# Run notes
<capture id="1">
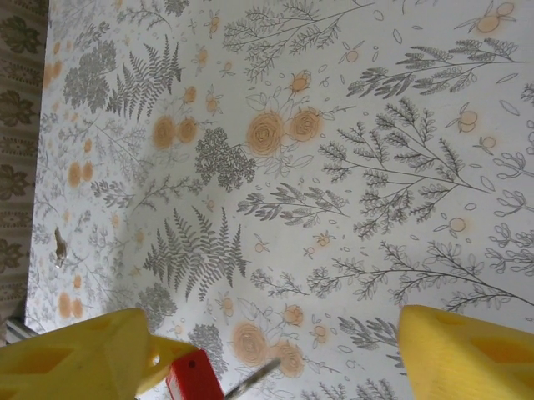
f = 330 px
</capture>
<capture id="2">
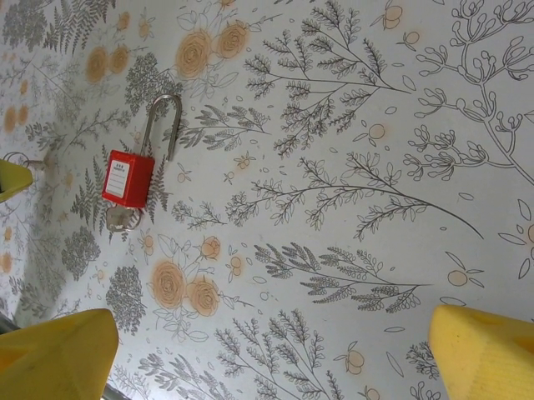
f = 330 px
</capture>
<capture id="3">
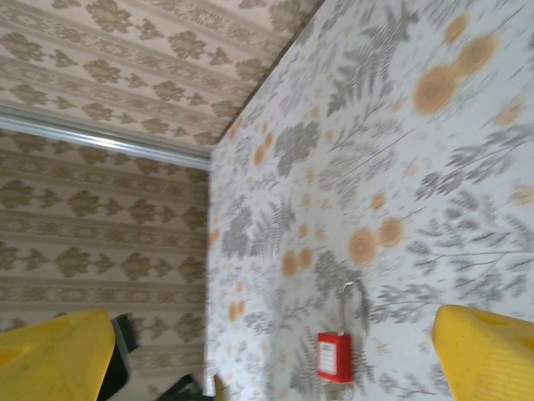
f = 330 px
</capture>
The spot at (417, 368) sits 27.9 centimeters from the camera.
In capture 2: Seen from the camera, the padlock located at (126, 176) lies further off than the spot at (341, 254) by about 8.0 centimeters.
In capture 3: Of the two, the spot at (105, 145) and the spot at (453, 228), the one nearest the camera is the spot at (453, 228).
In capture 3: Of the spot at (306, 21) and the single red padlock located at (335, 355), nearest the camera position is the single red padlock located at (335, 355).
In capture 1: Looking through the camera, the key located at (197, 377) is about 18.2 centimeters away.
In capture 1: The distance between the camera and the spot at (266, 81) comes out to 30.1 centimeters.
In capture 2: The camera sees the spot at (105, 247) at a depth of 32.2 centimeters.
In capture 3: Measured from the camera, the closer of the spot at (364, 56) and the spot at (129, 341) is the spot at (129, 341).
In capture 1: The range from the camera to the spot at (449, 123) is 21.5 centimeters.
